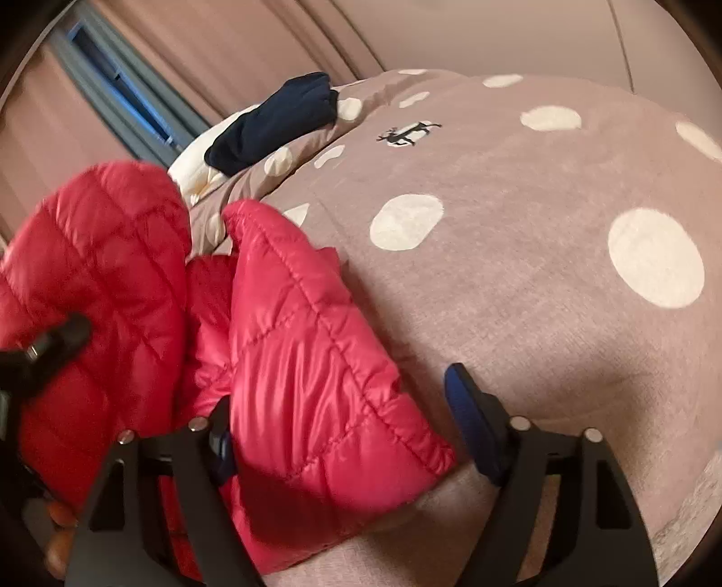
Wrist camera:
Estimate the camera's range to the spot at (x=497, y=85).
(A) 0.294 m (B) 1.291 m (C) 2.706 m (D) 0.616 m
(A)

camera to the spot at (x=350, y=198) distance pls
(A) 0.306 m (B) 0.187 m
(A)

Please estimate how far the spot at (x=497, y=85) lies from the spot at (x=298, y=135).
(A) 0.404 m (B) 0.223 m
(A)

